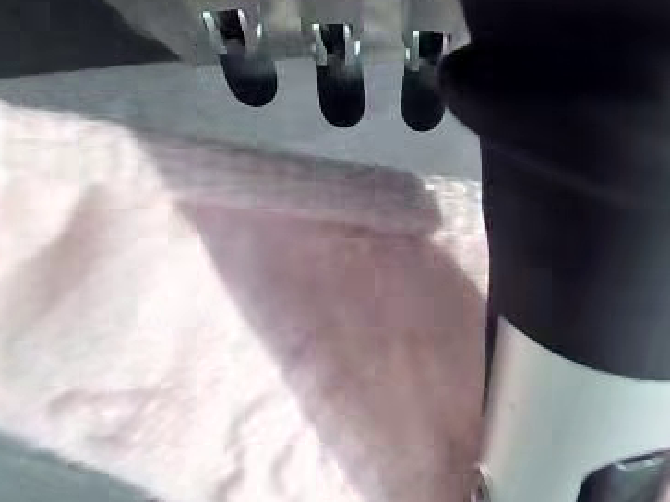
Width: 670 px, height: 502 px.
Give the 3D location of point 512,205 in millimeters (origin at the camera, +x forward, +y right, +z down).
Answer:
(61, 20, -5)

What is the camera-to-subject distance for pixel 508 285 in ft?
0.226

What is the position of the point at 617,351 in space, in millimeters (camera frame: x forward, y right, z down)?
(62, 33, 12)

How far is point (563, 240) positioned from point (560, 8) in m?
0.024

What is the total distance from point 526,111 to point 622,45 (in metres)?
0.010

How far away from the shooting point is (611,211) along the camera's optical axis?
5.0cm

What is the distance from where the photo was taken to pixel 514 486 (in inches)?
3.36

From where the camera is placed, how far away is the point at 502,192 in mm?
62

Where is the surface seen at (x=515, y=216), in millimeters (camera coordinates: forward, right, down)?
(61, 21, -4)

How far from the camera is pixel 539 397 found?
7.3 cm

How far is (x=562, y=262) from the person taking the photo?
0.189 feet

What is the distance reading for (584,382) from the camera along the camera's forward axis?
6.7 cm

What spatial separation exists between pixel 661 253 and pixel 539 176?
1.5 cm

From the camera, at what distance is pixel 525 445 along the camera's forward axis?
80 millimetres

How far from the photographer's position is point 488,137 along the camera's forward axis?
0.190 ft

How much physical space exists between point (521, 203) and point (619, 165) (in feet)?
0.047

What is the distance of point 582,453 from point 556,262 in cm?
3.3
